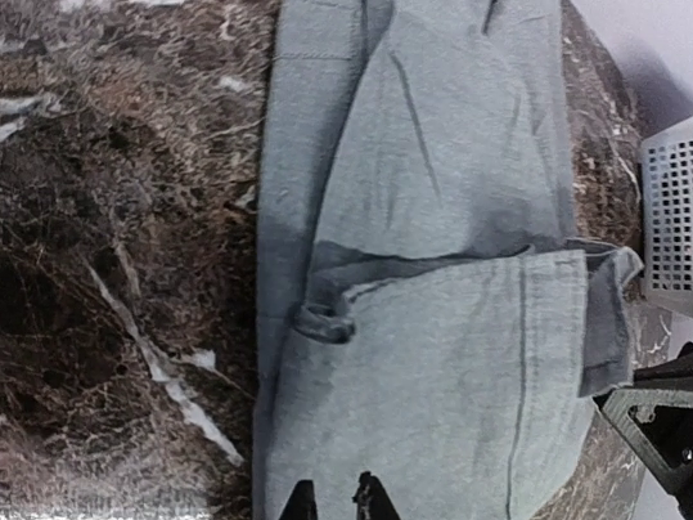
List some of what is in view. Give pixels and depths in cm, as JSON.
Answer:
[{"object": "grey cloth", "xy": [442, 376], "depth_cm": 17.8}, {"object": "white perforated basket", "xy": [680, 209], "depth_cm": 38.8}]

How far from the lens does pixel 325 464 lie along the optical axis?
0.149 m

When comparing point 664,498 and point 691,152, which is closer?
point 691,152

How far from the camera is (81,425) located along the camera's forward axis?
0.109 metres

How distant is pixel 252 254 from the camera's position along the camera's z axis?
5.77 inches

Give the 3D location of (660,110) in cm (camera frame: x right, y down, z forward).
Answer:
(48.1, -22.7, 53.0)

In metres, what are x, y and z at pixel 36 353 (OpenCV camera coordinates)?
(-0.088, 0.027, 0.103)

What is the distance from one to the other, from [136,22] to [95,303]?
0.297ft

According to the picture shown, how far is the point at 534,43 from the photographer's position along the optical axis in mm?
240

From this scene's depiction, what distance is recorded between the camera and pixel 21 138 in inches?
3.89

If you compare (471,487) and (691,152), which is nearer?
(471,487)

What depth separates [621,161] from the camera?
399 millimetres

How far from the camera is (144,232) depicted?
0.124 meters

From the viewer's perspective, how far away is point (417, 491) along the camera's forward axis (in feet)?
0.569

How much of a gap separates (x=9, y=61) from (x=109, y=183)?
51 millimetres

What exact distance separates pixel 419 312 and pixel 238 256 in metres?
0.072

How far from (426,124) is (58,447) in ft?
0.593

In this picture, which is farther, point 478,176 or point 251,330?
point 478,176
